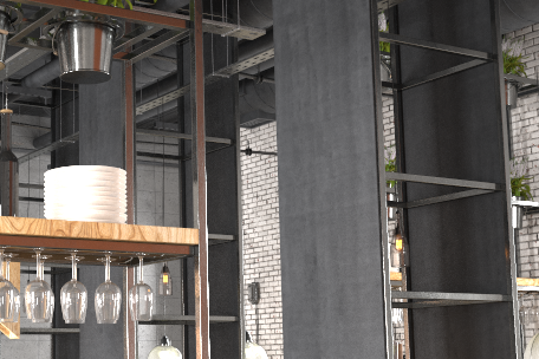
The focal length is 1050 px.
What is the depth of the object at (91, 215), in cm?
422.9
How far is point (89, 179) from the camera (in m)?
4.228
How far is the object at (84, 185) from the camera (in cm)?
424.7
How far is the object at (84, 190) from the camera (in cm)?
424.3
